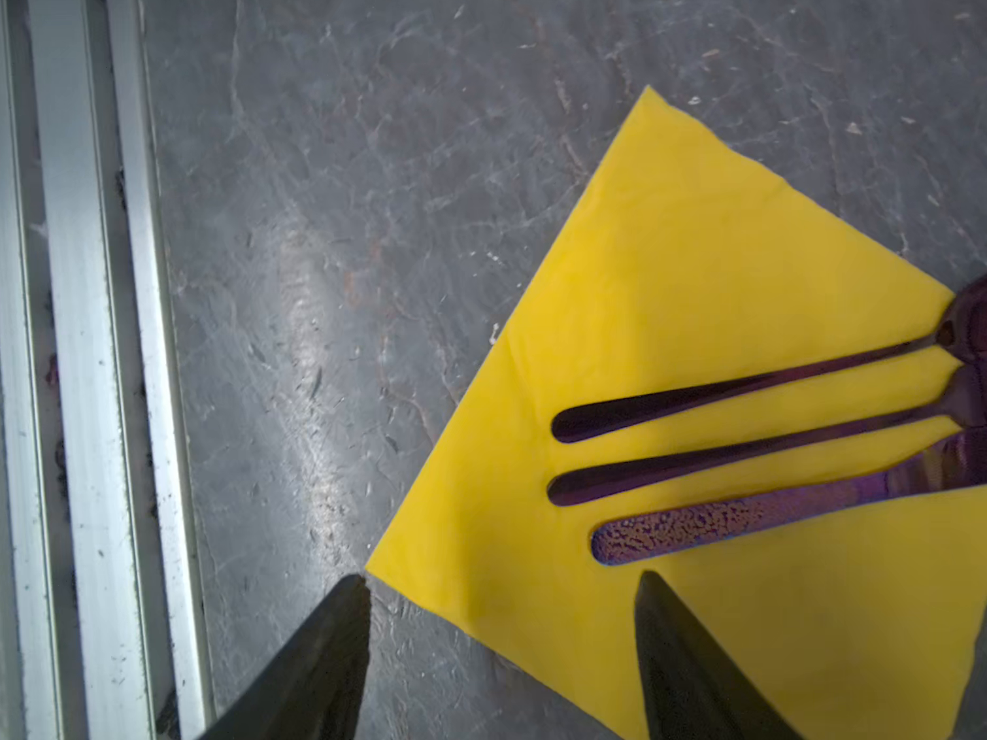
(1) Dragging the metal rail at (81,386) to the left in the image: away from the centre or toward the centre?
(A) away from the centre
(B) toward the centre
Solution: A
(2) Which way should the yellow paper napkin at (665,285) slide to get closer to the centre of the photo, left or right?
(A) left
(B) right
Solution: A
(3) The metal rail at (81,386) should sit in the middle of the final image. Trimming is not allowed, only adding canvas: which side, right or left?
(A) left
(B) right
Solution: A
